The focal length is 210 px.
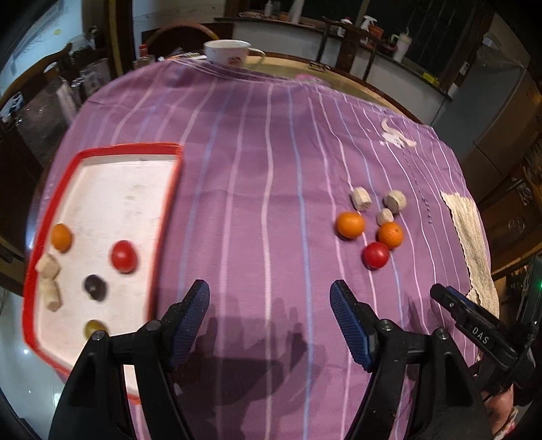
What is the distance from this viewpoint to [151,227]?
8.28 inches

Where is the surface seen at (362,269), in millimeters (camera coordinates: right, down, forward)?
(111, 50, 229)

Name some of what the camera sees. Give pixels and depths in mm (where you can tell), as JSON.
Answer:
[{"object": "dark plum", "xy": [96, 287], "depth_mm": 150}, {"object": "red-rimmed white tray", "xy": [101, 150], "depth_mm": 223}, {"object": "yellow-green fruit", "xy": [95, 328]}, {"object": "white cup", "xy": [226, 50], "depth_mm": 312}, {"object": "red fruit", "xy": [124, 256], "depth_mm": 167}]

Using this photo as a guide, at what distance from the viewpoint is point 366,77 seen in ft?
3.530

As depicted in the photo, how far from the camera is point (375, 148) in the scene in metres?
0.353

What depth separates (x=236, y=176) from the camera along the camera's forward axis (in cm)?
25.8

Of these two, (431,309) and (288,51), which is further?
(288,51)

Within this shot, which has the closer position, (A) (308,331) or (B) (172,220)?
(A) (308,331)

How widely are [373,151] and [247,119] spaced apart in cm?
24.4

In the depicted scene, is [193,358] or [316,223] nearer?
[193,358]

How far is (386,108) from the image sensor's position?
1.603 feet

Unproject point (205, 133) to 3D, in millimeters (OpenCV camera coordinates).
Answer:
(-101, -147, 291)

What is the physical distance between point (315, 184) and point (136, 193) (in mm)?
239

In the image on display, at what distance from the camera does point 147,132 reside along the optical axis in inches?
10.33

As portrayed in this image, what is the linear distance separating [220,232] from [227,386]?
16.1 cm

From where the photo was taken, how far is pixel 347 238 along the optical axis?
0.246m

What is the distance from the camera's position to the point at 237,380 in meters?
0.155

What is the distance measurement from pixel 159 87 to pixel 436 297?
57.5 centimetres
